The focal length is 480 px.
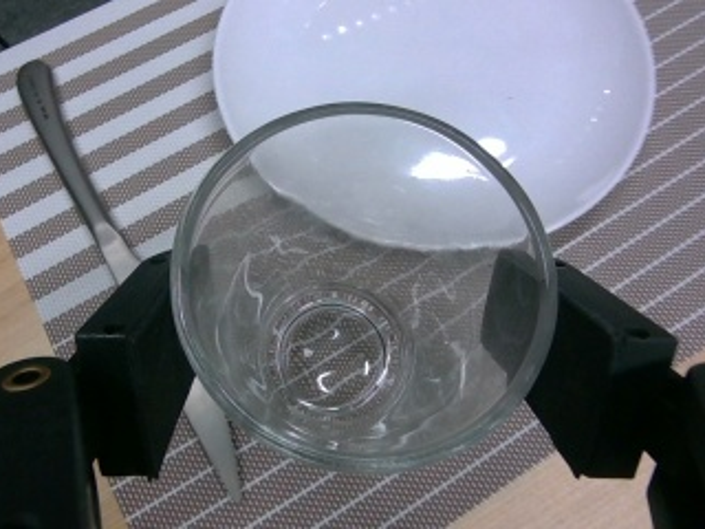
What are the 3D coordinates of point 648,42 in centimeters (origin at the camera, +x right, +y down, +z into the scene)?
(13.4, -10.1, 23.1)

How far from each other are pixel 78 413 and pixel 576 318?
0.250 feet

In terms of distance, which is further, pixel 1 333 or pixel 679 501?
pixel 1 333

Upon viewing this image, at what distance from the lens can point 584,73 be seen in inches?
9.27

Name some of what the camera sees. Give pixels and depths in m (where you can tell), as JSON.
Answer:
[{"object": "metal utensil", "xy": [76, 166], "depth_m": 0.214}, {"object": "clear drinking glass", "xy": [364, 287]}]

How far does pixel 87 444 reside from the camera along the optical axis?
0.057m

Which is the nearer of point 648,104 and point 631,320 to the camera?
point 631,320

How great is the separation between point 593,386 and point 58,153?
237 mm

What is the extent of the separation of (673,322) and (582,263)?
4.2cm

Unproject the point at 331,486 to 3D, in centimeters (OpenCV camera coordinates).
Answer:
(-0.9, 8.5, 18.4)

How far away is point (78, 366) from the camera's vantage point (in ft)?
0.225

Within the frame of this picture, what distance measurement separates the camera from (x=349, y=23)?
242 millimetres

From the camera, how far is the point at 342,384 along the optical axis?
17.6cm

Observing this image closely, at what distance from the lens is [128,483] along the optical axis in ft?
0.588

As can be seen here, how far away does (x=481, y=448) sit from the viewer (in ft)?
0.630

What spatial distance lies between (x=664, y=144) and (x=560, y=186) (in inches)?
2.46

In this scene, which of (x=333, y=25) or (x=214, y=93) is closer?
(x=214, y=93)

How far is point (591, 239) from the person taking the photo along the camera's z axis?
0.220 meters
